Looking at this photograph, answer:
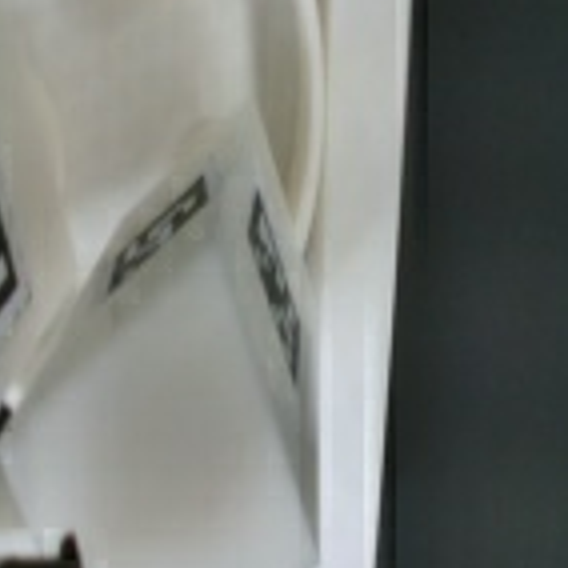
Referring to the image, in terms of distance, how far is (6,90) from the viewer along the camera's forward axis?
14.3 centimetres

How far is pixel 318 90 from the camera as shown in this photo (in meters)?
0.157

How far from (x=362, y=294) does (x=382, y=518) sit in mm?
69

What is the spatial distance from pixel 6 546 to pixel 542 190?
0.561 ft

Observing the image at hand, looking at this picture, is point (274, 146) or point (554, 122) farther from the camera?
point (554, 122)

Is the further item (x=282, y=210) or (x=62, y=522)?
(x=282, y=210)

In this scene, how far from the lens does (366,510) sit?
185 millimetres

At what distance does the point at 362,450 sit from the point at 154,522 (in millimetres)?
94

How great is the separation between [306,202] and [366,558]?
6.6 cm

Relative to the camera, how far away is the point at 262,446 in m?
0.098

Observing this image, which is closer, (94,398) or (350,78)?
(94,398)

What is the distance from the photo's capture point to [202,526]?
0.098m

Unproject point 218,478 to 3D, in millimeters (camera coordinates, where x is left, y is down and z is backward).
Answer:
(10, 17, -97)

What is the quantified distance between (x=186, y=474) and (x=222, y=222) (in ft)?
0.073

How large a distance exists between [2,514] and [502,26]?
16.5 centimetres

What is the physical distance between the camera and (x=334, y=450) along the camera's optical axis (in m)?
0.179

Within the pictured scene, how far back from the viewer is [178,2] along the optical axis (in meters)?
0.168

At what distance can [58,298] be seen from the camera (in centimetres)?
14.9

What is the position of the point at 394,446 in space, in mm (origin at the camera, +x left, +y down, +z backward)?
(-38, 31, -216)

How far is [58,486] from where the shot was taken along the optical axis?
0.305ft

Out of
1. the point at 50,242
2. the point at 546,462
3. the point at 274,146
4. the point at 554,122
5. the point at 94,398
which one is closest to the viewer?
the point at 94,398

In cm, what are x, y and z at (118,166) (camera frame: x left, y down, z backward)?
(4.6, -1.8, -17.5)

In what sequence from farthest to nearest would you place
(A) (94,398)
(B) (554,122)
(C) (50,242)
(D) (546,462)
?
(D) (546,462) → (B) (554,122) → (C) (50,242) → (A) (94,398)
